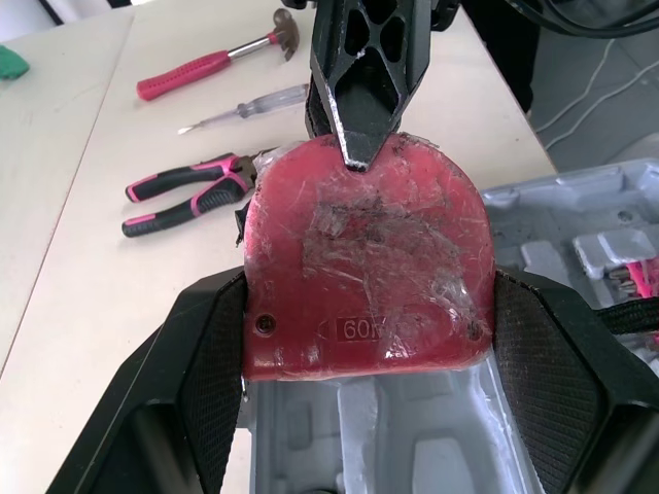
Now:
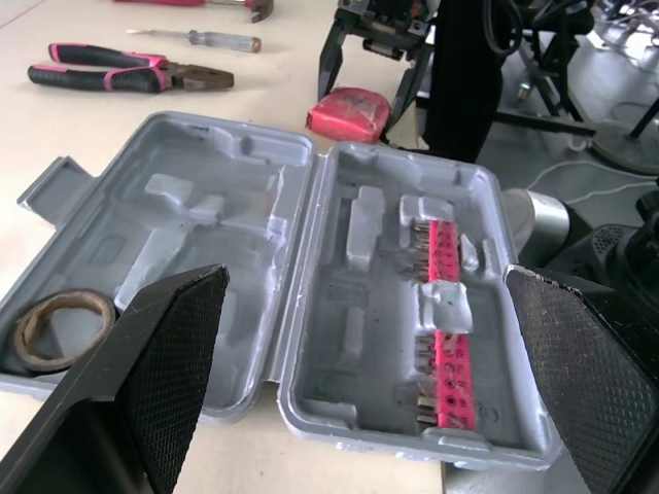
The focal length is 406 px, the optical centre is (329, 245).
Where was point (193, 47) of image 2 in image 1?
[246, 121]
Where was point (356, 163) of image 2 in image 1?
[498, 211]
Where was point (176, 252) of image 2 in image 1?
[376, 414]
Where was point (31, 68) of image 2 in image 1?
[124, 225]
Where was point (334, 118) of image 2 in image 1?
hidden
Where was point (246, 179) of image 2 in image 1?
hidden
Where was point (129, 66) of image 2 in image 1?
[204, 180]
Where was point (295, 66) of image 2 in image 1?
hidden
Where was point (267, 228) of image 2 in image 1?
hidden
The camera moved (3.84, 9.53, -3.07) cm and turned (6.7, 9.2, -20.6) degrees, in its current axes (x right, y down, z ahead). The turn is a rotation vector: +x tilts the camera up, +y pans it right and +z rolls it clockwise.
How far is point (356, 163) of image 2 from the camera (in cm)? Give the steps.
Match in image 1: (498, 211)
Lens distortion: small
Corrected for the turn = (498, 211) rotated by (-6.7, -9.2, 20.6) degrees = (420, 306)
Shift in y = 306 − 163 = 143 px
Pixels from centre = 306 − 245 = 61 px
Depth = (focal length × move down − pixels from centre × move ahead) / shift = (406 × 9.53 − 61 × (-3.07)) / 143 = (3869.18 − (-187.27)) / 143 = 4056.45 / 143 = 28.4 cm
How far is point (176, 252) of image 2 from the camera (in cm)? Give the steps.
Match in image 1: (376, 414)
Lens distortion: small
Corrected for the turn = (376, 414) rotated by (-6.7, -9.2, 20.6) degrees = (237, 468)
Shift in y = 468 − 252 = 216 px
Pixels from centre = 468 − 245 = 223 px
Depth = (focal length × move down − pixels from centre × move ahead) / shift = (406 × 9.53 − 223 × (-3.07)) / 216 = (3869.18 − (-684.61)) / 216 = 4553.79 / 216 = 21.1 cm
